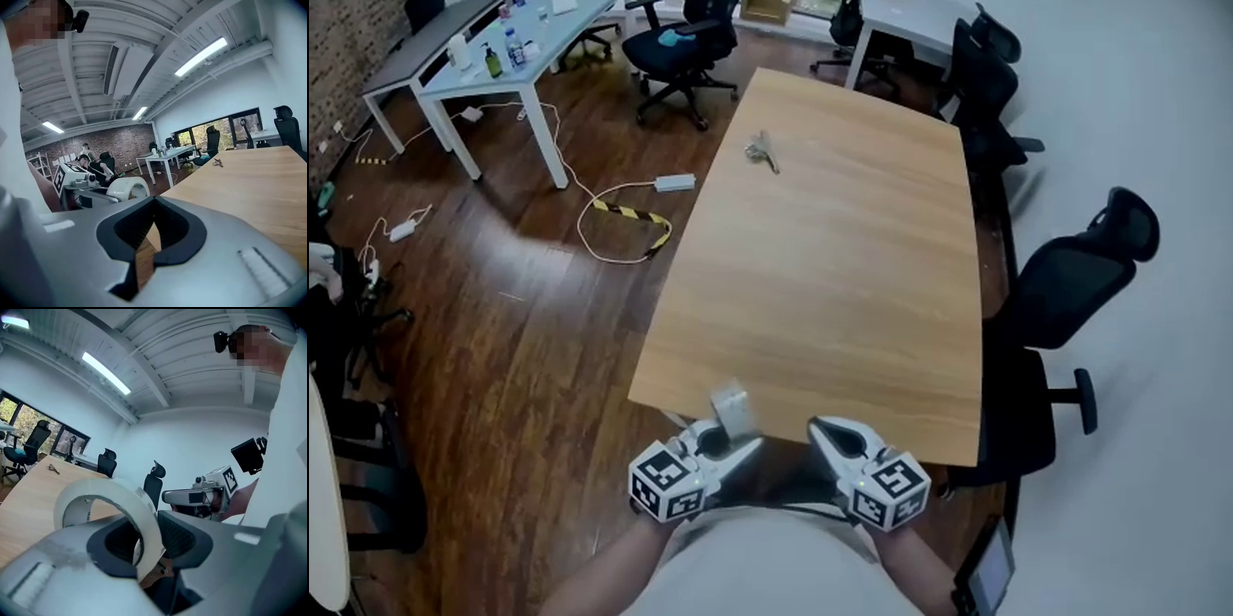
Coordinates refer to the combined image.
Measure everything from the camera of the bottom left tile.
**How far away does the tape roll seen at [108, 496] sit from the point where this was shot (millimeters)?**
68 millimeters.

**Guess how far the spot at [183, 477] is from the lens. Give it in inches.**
55.0 inches.

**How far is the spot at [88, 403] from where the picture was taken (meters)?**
2.130 meters.

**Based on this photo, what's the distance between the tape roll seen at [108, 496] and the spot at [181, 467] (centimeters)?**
149.2 centimeters.

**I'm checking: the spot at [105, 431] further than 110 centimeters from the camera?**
Yes.

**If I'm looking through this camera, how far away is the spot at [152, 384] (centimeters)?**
149.6 centimeters.

